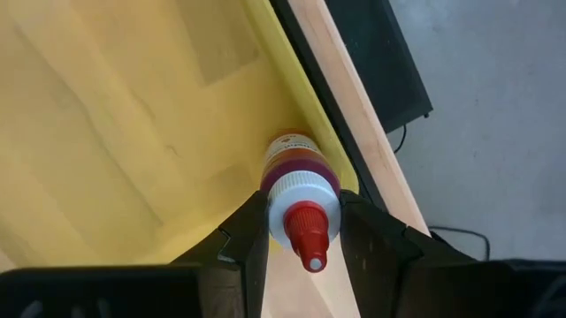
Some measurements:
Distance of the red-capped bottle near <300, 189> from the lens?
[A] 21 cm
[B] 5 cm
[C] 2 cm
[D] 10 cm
D
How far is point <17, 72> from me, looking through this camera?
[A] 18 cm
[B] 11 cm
A
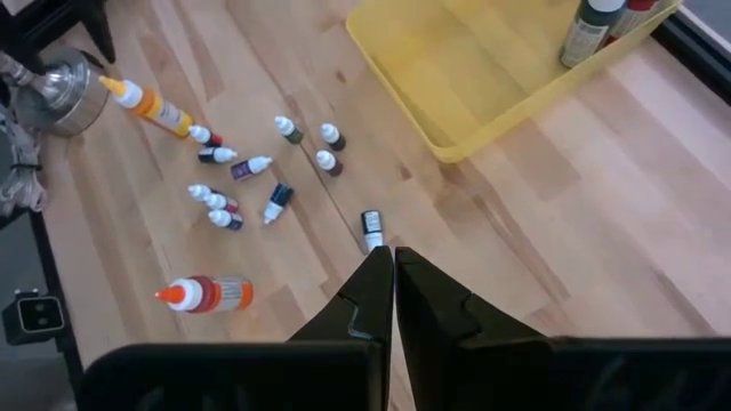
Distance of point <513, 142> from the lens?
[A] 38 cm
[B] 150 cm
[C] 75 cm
A
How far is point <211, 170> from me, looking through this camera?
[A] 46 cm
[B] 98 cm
A
